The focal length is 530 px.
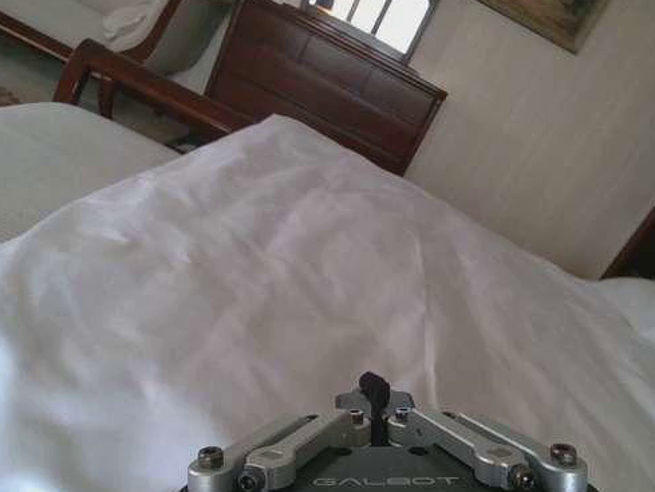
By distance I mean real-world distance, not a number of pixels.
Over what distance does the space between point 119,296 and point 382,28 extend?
2.97 metres

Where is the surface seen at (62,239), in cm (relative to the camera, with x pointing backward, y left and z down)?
(-47.1, 23.3, -0.5)

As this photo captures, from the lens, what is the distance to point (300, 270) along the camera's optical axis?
624 millimetres

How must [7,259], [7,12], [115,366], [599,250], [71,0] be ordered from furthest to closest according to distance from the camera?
[599,250]
[71,0]
[7,12]
[7,259]
[115,366]

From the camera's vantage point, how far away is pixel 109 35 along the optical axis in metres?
2.61

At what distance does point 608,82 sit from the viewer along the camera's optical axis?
3.07m

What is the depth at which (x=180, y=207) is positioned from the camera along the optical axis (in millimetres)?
649

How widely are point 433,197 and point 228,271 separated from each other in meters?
0.92

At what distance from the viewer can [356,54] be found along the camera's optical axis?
8.928ft

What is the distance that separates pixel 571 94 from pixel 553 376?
2.88 metres

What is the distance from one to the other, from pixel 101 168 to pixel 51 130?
159 mm

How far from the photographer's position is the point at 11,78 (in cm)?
260.1

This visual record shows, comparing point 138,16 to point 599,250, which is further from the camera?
point 599,250

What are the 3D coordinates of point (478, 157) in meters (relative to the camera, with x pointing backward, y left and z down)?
(-3.263, -0.929, -0.539)

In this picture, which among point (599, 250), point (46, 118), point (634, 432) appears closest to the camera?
point (634, 432)

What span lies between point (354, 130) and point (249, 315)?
245.5 centimetres

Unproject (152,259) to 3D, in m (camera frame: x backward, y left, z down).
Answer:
(-0.490, 0.161, 0.013)

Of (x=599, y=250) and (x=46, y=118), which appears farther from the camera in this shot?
(x=599, y=250)

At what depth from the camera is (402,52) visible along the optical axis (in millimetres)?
3069

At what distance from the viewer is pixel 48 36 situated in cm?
254.5

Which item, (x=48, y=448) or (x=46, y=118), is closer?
(x=48, y=448)

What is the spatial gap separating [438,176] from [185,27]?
5.432 feet

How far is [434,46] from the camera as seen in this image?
3.10 m
